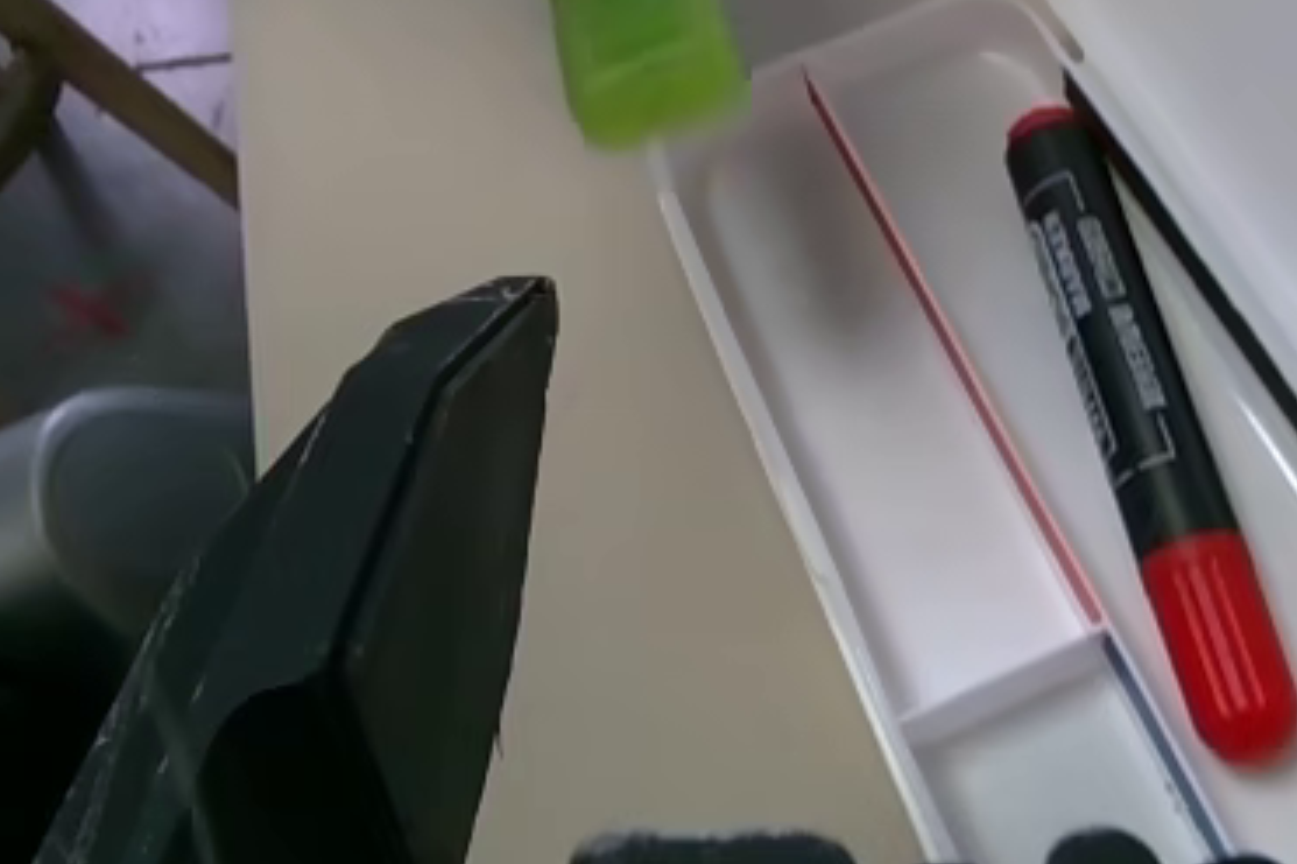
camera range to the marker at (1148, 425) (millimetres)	228
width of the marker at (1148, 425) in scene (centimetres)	1.7
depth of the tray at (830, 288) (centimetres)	26.4
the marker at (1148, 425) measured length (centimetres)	12.4
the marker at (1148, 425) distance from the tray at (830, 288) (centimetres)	6.7
